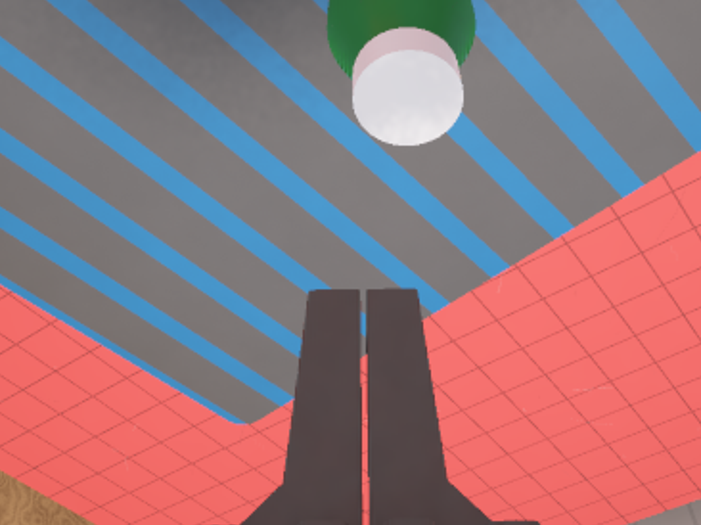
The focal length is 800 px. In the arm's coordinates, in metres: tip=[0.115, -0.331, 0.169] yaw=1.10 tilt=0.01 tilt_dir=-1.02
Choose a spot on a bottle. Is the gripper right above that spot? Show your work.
Bottle: pixel (399, 6)
Where the gripper would land: (361, 100)
Gap right in the image ≈ 0.012 m
Gap up in the image ≈ 0.017 m
Image right, in the arm's axes = (cos(yaw), sin(yaw)) = (cos(1.10), sin(1.10)) = (0.454, 0.891)
Image up, in the arm's axes = (-sin(yaw), cos(yaw)) = (-0.891, 0.454)
Move = gap right * image right + gap up * image up = 0.012 * (0.454, 0.891) + 0.017 * (-0.891, 0.454) = (-0.010, 0.018) m
New position = tip + move = (0.115, -0.331) + (-0.010, 0.018) = (0.105, -0.313) m
Distance to move = sqrt((-0.010)^2 + 0.018^2) = 0.021 m
Lined up (within 0.02 m)? 0.021 >= 0.02, so no
